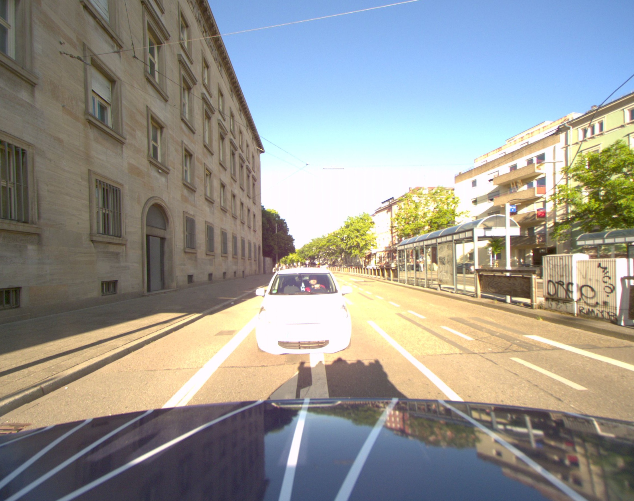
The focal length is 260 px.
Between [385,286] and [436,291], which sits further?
[385,286]

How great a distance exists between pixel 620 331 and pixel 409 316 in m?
4.16

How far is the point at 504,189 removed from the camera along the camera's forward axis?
36.6 meters

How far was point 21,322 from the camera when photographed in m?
6.28

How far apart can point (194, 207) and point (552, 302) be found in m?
17.8

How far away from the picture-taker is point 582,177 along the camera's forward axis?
2253 centimetres

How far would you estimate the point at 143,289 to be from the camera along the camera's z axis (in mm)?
11188

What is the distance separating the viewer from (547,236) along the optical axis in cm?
3134

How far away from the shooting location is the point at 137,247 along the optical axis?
11047mm

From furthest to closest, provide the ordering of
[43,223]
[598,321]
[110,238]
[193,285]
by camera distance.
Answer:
1. [193,285]
2. [110,238]
3. [43,223]
4. [598,321]

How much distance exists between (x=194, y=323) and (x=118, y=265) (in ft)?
16.5

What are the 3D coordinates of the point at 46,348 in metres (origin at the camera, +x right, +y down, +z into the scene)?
(-5.37, 1.94, 4.82)

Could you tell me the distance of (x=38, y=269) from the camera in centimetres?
683

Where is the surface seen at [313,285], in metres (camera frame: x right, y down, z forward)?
(-0.10, 0.82, 5.93)

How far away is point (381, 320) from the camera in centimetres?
751

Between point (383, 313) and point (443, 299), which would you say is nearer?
point (383, 313)

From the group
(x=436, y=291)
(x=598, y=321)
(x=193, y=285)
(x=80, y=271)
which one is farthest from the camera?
(x=193, y=285)

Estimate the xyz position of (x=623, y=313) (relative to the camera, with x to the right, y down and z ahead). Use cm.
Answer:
(607, 127, 535)

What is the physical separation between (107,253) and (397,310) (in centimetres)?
1069

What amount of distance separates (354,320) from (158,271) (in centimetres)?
1070

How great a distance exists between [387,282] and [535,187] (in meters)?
24.8

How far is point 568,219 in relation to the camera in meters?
25.0

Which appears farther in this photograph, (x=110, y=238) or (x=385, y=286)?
(x=385, y=286)
